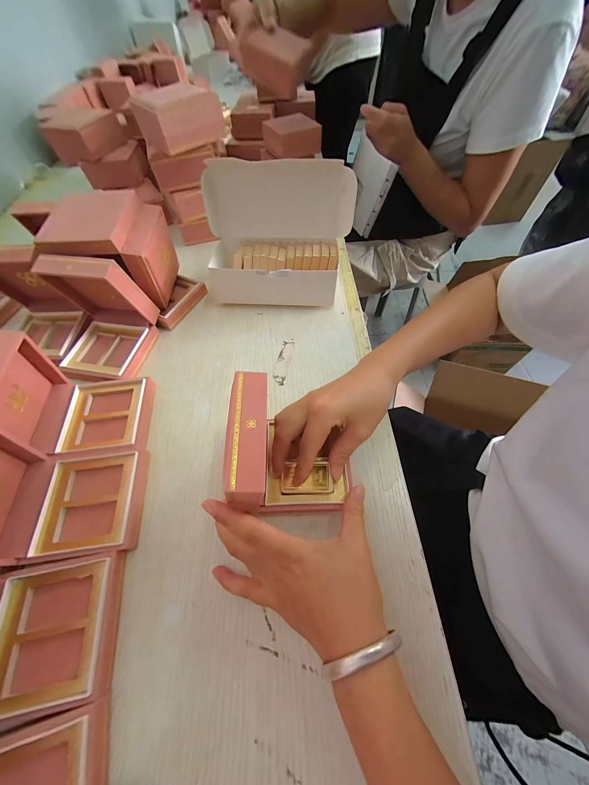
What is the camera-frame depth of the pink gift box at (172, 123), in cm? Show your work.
Opposite edges: (140, 129), (222, 106)
Actual size across the view ≈ 11.7 cm
Size in the image = √((222 - 140)² + (129 - 106)²) = 85 px
Focal length ≈ 260 px
Distance = focal length · actual size / size in the image = 260 · 11.7 / 85 = 35.8 cm
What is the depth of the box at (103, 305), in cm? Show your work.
Opposite edges: (39, 256), (134, 376)
Actual size across the view ≈ 17.7 cm
Size in the image = √((134 - 39)² + (376 - 256)²) = 153 px
Distance = focal length · actual size / size in the image = 260 · 17.7 / 153 = 30.1 cm
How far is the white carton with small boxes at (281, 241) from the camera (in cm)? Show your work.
Opposite edges: (202, 195), (356, 195)
Actual size across the view ≈ 20.7 cm
Size in the image = 356 - 202 = 154 px
Distance = focal length · actual size / size in the image = 260 · 20.7 / 154 = 34.9 cm
